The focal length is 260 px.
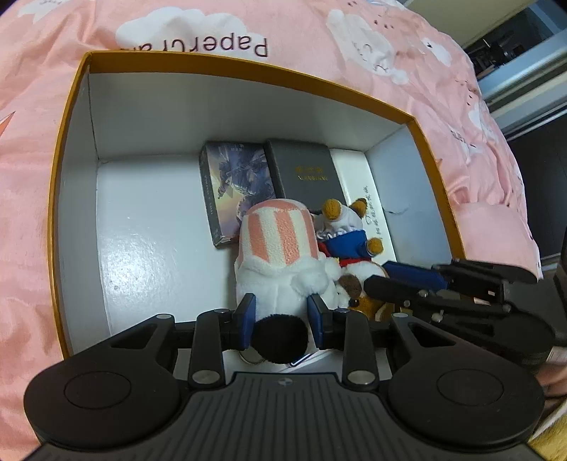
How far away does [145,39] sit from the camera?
0.183 metres

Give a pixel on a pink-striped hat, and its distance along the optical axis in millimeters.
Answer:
(280,245), 156 millimeters

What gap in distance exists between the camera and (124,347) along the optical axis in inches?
2.85

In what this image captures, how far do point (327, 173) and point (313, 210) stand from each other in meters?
0.049

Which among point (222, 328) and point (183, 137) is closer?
point (222, 328)

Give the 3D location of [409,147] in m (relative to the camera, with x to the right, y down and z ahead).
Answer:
(0.135, -0.097, 0.253)

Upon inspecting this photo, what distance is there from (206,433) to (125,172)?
0.210m

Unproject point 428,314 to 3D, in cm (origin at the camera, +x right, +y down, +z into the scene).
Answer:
(9.1, 4.9, 14.6)

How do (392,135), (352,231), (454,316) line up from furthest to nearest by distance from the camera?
(392,135), (352,231), (454,316)

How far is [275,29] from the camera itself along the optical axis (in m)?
0.229

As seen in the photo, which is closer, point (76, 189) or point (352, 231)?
point (76, 189)

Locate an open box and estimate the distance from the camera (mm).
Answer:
[248, 69], 146 mm

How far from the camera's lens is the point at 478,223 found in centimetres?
29.1

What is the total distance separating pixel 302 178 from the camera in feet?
0.788

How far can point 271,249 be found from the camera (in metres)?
0.155

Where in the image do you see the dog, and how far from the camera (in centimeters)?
[351,231], 22.2 centimeters

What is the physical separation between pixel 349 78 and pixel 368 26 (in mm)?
246

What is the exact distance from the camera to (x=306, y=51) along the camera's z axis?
24.8 cm

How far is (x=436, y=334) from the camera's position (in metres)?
0.077

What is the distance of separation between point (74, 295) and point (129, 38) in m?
0.252
